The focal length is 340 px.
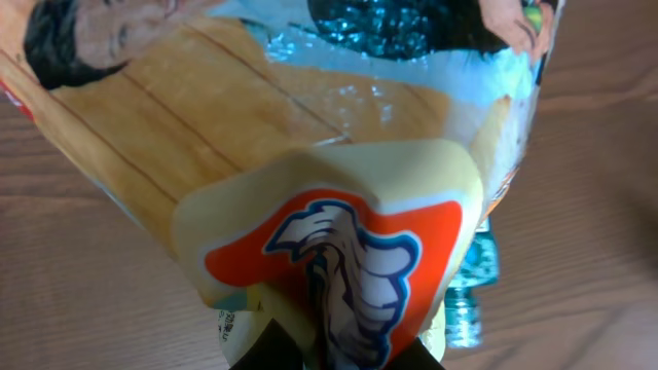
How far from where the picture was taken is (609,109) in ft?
1.093

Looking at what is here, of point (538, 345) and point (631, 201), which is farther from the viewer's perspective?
point (631, 201)

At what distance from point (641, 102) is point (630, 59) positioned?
4.9cm

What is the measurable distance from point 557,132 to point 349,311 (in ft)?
1.111

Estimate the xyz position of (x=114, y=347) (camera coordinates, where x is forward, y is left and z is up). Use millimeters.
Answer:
(218, 143, -108)

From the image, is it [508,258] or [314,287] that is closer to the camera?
[314,287]

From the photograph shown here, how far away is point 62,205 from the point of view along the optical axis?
22.9 cm

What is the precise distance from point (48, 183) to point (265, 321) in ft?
0.789

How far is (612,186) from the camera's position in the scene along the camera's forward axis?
0.317 meters

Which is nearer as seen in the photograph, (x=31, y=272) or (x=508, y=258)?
(x=31, y=272)

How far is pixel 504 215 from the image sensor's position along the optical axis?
29.0 centimetres

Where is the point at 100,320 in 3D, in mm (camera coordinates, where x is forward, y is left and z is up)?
(220, 154, -90)

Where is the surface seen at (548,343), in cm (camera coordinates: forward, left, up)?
(27.6, -18.1, -13.3)

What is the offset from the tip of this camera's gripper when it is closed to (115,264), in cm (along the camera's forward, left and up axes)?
(13.3, 14.8, -2.1)

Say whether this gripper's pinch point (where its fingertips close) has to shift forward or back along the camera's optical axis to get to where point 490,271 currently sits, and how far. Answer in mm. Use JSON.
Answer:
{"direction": "forward", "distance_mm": 144}

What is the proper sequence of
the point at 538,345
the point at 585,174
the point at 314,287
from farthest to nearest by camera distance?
the point at 585,174 > the point at 538,345 > the point at 314,287

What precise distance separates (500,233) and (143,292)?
28.2 cm

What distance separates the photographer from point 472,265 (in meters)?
0.237

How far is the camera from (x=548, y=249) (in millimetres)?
292

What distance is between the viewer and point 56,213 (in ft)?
0.745

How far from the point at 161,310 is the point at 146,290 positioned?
1.8 cm

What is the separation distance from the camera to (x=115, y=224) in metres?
0.233

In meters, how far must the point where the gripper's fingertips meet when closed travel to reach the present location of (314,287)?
0.023

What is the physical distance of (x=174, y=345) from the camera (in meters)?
0.225

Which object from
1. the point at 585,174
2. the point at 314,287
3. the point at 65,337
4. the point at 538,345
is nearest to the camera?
the point at 314,287

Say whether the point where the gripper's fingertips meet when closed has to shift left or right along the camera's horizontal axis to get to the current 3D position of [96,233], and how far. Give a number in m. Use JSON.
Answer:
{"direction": "left", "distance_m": 0.162}

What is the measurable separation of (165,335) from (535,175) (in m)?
0.329
